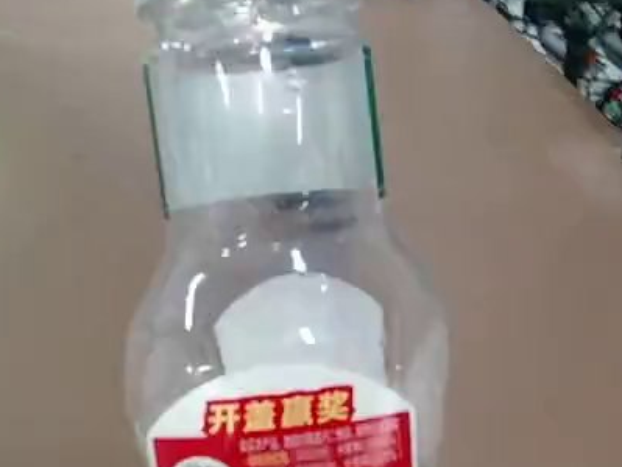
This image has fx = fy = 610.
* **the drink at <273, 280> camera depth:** 3.8 inches
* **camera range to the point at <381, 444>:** 3.5 inches
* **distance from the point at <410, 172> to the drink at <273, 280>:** 24.5 inches
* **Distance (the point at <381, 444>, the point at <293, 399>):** 0.6 inches
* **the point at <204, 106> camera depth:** 3.9 inches
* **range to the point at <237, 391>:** 3.5 inches
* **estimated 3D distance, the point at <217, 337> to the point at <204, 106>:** 1.4 inches
